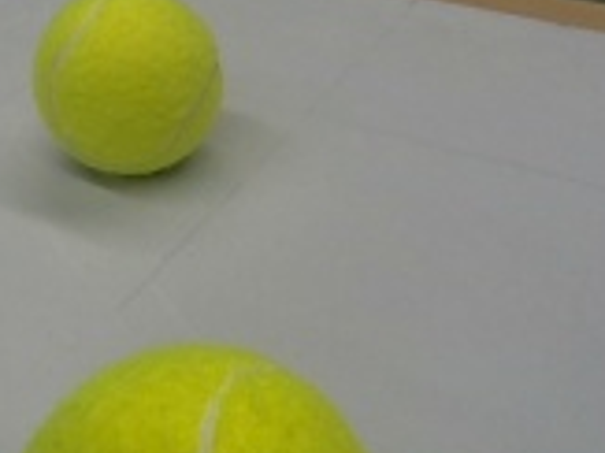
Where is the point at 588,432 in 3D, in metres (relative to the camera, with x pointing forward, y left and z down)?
(0.210, -0.072, 0.052)

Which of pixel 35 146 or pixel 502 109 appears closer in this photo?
pixel 35 146

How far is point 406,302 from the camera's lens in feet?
0.806

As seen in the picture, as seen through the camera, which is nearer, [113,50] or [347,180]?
[113,50]

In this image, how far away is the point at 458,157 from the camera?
311 millimetres

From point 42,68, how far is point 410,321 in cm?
14.3

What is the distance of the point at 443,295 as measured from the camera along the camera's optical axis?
24.8cm

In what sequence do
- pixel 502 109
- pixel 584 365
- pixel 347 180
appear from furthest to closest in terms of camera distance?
pixel 502 109, pixel 347 180, pixel 584 365

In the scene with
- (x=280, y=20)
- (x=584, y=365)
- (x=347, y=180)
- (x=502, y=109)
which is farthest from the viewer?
(x=280, y=20)

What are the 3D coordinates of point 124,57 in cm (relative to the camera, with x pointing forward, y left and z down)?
(25.1, 5.6, -5.3)

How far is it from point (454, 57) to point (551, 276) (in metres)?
0.155

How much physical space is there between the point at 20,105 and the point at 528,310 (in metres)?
0.216

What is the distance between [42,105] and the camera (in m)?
0.267

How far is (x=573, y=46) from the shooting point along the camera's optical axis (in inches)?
15.52

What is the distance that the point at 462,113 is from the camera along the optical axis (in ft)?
1.113

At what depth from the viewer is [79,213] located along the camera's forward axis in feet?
0.894

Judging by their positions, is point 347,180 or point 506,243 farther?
point 347,180

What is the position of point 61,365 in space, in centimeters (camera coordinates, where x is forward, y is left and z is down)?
(21.9, 6.5, 3.8)

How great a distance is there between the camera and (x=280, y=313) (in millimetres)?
239

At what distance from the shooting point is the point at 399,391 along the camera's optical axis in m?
0.218

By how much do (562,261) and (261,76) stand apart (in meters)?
0.160

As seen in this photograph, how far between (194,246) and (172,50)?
6.4 centimetres

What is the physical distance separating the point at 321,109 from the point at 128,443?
0.764ft
